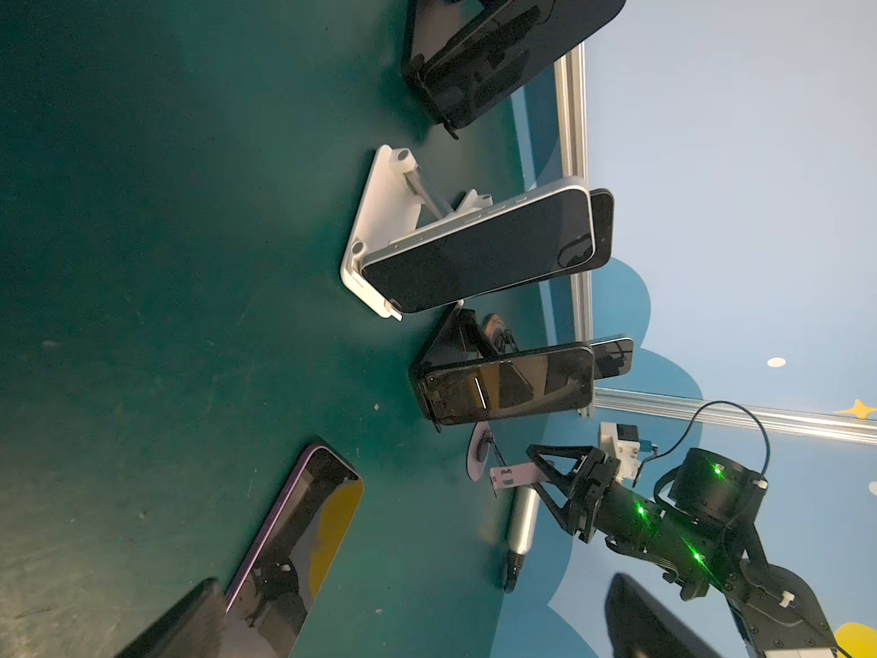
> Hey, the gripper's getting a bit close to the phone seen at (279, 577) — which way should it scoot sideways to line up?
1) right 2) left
2
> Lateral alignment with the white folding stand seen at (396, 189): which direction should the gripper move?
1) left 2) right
1
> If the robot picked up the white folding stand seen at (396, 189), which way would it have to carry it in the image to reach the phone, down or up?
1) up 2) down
2
